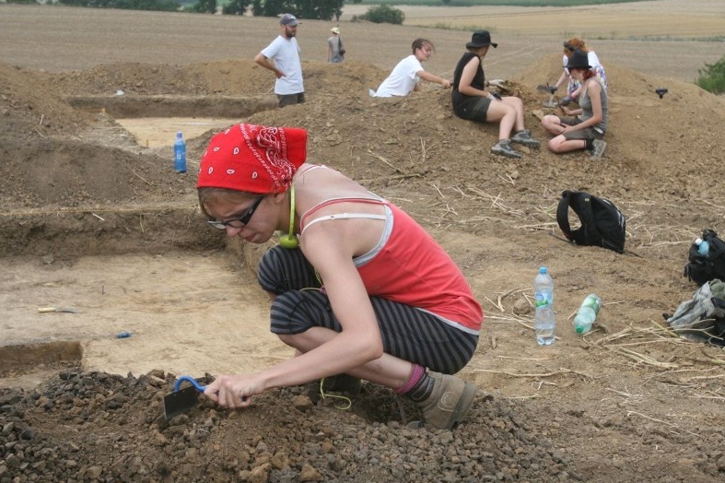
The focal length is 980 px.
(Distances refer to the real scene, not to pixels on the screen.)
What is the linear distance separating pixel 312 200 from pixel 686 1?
63.4 metres

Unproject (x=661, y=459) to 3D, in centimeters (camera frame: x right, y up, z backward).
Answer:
(122, -88, -397)

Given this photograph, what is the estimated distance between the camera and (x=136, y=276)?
323 inches

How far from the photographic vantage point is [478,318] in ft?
13.3

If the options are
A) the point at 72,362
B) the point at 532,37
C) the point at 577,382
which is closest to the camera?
the point at 577,382

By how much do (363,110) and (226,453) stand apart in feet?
28.5

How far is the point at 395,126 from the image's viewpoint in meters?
11.5

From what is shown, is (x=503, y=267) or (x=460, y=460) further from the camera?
(x=503, y=267)

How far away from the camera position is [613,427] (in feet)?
14.9

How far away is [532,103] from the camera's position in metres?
12.3

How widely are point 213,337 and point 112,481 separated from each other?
325 centimetres

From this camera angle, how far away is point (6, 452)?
3.68 meters

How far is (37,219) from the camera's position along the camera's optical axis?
27.8ft

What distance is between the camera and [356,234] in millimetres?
3541

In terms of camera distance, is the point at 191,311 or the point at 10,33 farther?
the point at 10,33

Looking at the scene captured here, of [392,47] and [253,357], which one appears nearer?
[253,357]

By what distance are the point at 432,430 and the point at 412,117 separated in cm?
812

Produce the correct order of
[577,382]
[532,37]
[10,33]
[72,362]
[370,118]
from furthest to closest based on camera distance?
1. [532,37]
2. [10,33]
3. [370,118]
4. [72,362]
5. [577,382]

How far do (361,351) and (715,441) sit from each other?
6.10 ft

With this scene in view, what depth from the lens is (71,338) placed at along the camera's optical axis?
6.53 m

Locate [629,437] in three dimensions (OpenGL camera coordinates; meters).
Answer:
(1.19, -0.87, -4.37)

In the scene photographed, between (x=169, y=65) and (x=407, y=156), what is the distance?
10.2 metres

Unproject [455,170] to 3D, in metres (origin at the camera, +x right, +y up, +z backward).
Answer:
(1.01, 0.77, -10.68)
